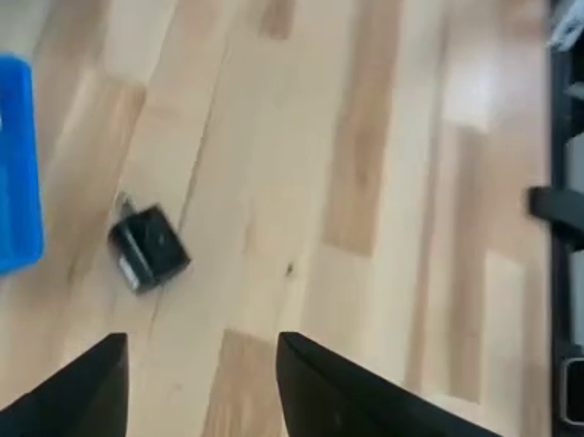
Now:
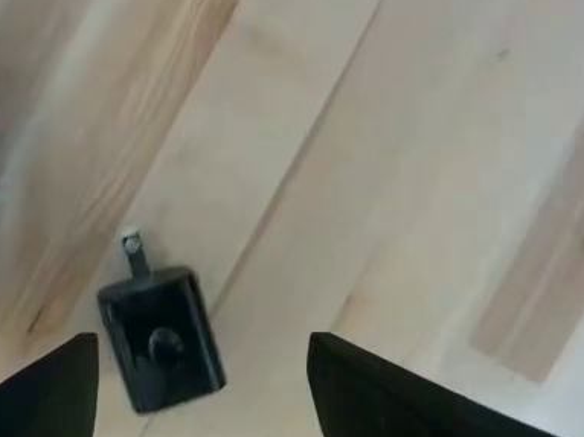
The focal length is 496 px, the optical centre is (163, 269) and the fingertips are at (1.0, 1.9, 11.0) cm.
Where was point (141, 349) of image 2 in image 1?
[140, 244]
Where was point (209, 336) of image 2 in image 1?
[177, 236]
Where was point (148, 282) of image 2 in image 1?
[137, 212]
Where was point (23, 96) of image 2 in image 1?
[46, 152]
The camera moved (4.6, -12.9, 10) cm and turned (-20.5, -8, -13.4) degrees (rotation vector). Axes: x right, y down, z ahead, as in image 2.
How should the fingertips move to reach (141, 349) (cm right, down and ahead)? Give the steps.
In image 1: (140, 244)
Lens distortion: small
Corrected for the turn = (140, 244) rotated by (20.5, 8, 13.4) degrees = (240, 59)
Shift in y = 59 - 349 = -290 px
Pixels from centre = 59 - 269 = -210 px
Depth = (focal length · move down - pixels from centre · move ahead) / shift = (496 · (-12.9) - (-210) · 10) / (-290) = (-6398.4 - (-2100)) / (-290) = -4298.4 / (-290) = 14.8 cm
Right of the camera = (x - centre x) · depth / focal length = (141 - 163) · 14.8 / 496 = -0.7 cm
Down from the camera = (y - centre y) · depth / focal length = (349 - 269) · 14.8 / 496 = 2.4 cm
Offset = (right, down, depth) - fingertips = (-0.7, 2.4, 14.8) - (1.0, 1.9, 11.0) = (-1.7, 0.5, 3.8) cm
Between the fingers? no
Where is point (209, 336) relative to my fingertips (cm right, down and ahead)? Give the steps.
In image 1: (177, 236)
Lens distortion: small
Corrected for the turn = (177, 236) rotated by (20.5, 8, 13.4) degrees = (282, 58)
Shift in y = 58 - 336 = -278 px
Pixels from centre = 58 - 269 = -211 px
Depth = (focal length · move down - pixels from centre · move ahead) / shift = (496 · (-12.9) - (-211) · 10) / (-278) = (-6398.4 - (-2110)) / (-278) = -4288.4 / (-278) = 15.4 cm
Right of the camera = (x - centre x) · depth / focal length = (209 - 163) · 15.4 / 496 = 1.4 cm
Down from the camera = (y - centre y) · depth / focal length = (336 - 269) · 15.4 / 496 = 2.1 cm
Offset = (right, down, depth) - fingertips = (1.4, 2.1, 15.4) - (1.0, 1.9, 11.0) = (0.4, 0.2, 4.4) cm
Between the fingers? no
